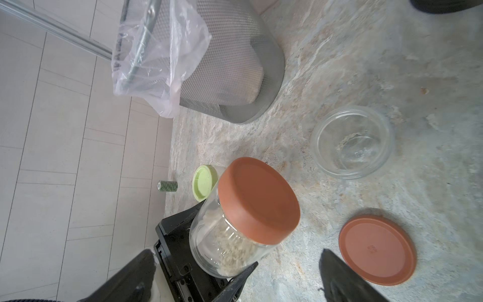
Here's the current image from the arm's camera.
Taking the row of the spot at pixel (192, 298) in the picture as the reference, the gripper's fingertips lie above it.
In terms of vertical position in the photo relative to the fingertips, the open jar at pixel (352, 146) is further up.
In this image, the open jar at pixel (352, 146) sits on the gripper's right.
